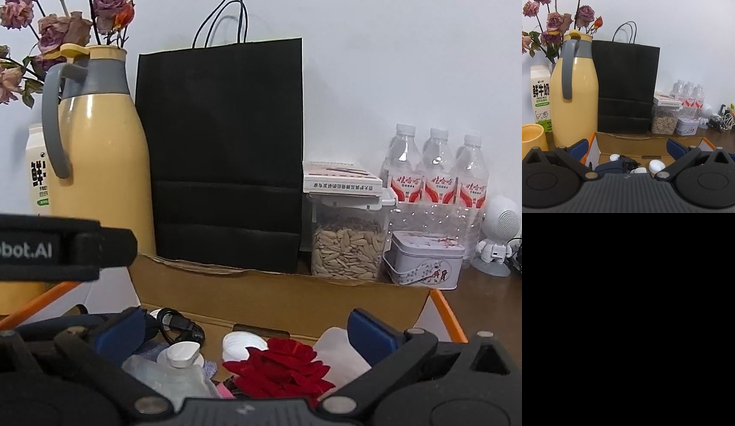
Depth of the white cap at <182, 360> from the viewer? 22.7 centimetres.
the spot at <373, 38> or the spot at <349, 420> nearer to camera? The spot at <349, 420>.
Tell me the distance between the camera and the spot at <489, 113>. 45.2 centimetres.
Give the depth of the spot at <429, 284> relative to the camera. 40.1 centimetres.
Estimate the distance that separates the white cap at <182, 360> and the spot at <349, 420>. 20.9 centimetres.
